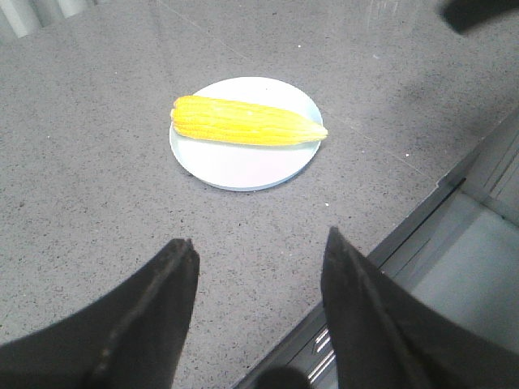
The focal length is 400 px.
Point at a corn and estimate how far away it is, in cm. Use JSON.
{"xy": [200, 117], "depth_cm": 45.0}
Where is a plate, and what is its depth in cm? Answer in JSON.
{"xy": [242, 168], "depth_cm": 45.6}
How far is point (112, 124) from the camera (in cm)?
51.8
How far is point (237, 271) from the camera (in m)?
0.38
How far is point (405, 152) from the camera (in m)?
0.46
